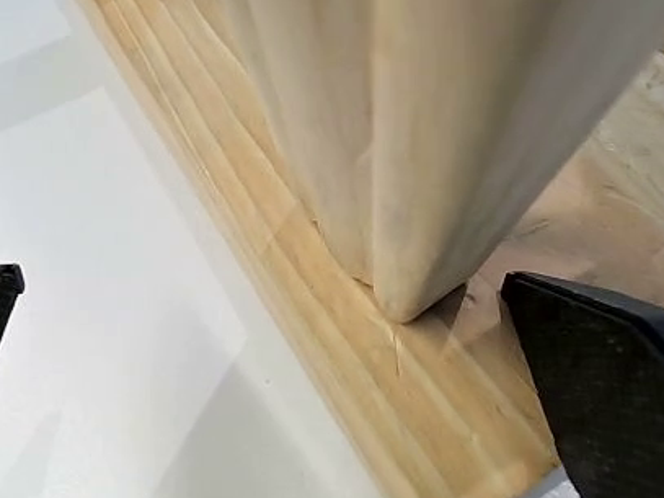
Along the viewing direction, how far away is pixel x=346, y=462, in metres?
0.111
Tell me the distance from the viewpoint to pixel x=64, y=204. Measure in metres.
0.150
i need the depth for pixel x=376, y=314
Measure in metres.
0.111
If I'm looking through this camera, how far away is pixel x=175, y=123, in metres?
0.140
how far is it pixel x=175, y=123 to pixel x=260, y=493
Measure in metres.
0.101
